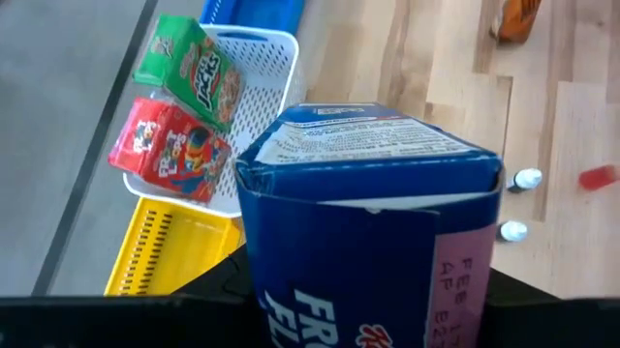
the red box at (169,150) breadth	7.2cm
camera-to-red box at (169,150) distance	28.6cm
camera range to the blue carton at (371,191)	4.6cm
